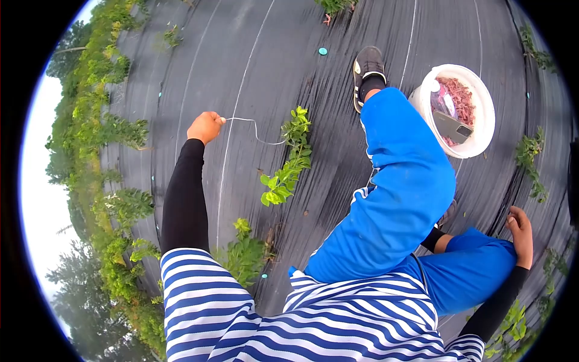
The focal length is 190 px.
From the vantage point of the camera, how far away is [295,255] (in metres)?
0.809

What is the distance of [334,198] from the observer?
0.690 metres

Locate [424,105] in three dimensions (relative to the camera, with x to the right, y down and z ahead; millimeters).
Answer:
(293, -189, 343)

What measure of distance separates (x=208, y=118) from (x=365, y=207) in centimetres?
38.2

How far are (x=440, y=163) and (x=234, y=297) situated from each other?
33.1 centimetres

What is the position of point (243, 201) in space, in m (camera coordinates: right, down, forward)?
(-0.258, 0.074, 0.797)

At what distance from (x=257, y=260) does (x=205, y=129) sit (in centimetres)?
57.2

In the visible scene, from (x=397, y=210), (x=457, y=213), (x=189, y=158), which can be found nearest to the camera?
(x=397, y=210)

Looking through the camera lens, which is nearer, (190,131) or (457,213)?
(190,131)

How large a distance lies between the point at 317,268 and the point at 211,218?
80.4 centimetres

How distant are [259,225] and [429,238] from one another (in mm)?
696

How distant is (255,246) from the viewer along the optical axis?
2.074 feet

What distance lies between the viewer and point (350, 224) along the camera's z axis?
30.7 centimetres

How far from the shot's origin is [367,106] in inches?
13.86

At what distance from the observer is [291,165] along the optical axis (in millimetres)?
501

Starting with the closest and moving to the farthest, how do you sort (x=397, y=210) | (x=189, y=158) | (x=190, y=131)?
(x=397, y=210), (x=189, y=158), (x=190, y=131)

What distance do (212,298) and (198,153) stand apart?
272mm

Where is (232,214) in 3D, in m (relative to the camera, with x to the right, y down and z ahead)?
(-0.341, 0.149, 0.857)

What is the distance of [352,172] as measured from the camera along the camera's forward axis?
651mm

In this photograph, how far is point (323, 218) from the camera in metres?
0.720

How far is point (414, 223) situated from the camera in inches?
8.40

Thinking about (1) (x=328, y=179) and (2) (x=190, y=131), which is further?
(1) (x=328, y=179)
